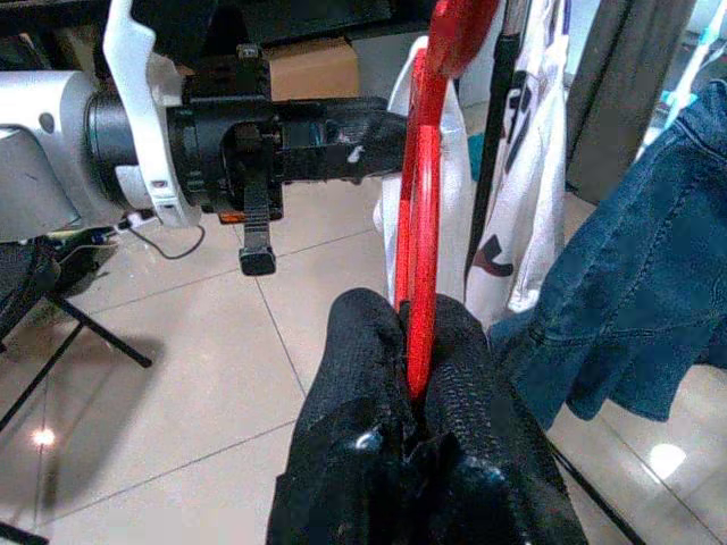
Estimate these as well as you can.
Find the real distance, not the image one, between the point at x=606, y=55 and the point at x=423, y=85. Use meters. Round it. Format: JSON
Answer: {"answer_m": 1.37}
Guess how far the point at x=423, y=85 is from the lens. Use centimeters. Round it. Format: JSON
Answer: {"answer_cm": 7}
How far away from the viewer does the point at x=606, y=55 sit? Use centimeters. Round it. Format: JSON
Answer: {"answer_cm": 117}
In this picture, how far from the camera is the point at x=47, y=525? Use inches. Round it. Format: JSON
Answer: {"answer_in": 33}
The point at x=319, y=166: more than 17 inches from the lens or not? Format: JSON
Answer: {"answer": false}
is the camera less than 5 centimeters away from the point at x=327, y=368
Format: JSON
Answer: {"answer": false}
